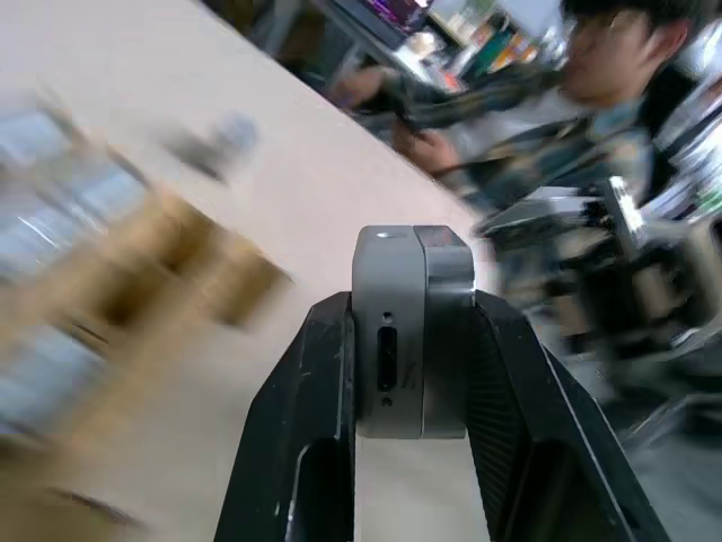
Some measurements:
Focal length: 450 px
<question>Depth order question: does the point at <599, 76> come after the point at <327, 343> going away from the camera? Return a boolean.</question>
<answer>true</answer>
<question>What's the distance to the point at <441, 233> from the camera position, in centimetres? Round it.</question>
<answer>10 centimetres</answer>
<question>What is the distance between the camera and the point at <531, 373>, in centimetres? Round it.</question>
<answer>6 centimetres</answer>
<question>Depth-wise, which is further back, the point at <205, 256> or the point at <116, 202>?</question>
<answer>the point at <205, 256></answer>
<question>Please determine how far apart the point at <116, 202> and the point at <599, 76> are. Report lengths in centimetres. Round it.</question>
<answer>89 centimetres</answer>
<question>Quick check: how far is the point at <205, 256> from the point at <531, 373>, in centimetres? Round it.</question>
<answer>22 centimetres</answer>
